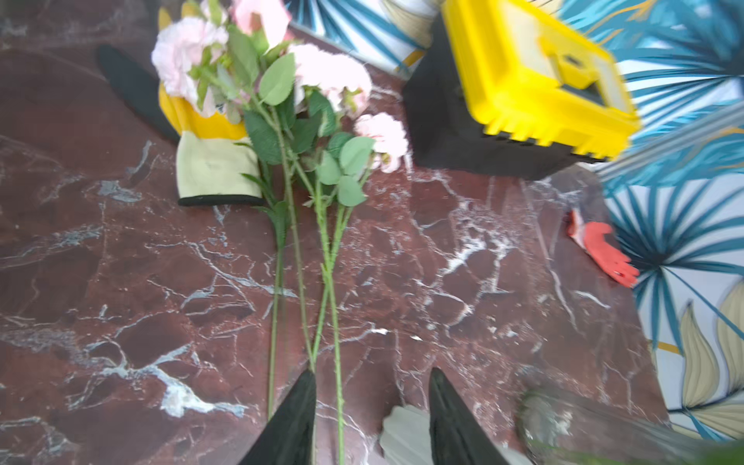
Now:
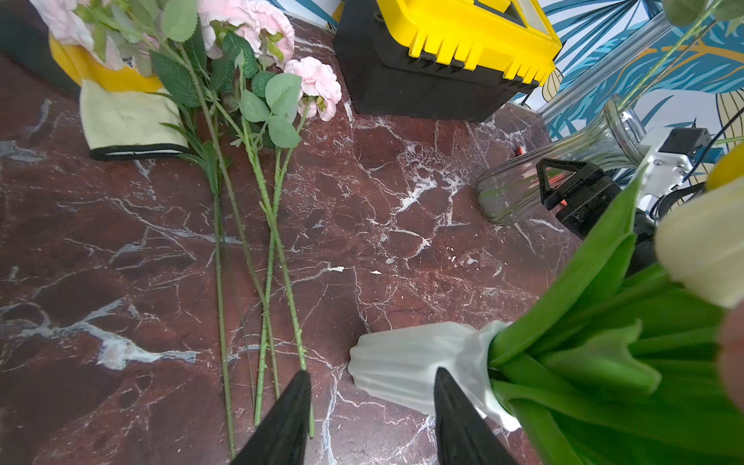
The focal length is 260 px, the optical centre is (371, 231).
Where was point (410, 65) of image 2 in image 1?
[483, 138]
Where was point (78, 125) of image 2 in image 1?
[170, 168]
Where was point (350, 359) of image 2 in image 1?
[382, 431]
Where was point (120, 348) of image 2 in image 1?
[181, 395]
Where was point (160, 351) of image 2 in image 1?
[214, 402]
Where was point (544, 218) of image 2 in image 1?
[590, 291]
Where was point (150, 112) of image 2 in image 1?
[234, 161]
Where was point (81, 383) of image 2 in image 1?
[145, 427]
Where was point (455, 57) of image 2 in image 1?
[530, 136]
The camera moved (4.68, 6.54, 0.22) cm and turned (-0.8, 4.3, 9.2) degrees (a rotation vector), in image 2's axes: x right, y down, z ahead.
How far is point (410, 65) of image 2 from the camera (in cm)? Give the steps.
Same point in image 1: (483, 138)
Lens distortion: small, but non-square pixels can throw off triangulation
Estimated depth ≈ 32.9 cm
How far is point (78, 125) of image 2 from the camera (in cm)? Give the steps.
Same point in image 1: (170, 168)
Lens distortion: small
With the camera's turn undone = (170, 168) rotated by (0.8, -4.3, -9.2) degrees = (128, 197)
Parallax in y = 197 - 125 = 72 px
Pixels from centre = 197 - 231 = -34 px
Depth = (focal length * move down - pixels from centre * move ahead) / parallax = (260 * 6.54 - (-34) * 0.22) / 72 = (1700.4 - (-7.48)) / 72 = 1707.88 / 72 = 23.7 cm
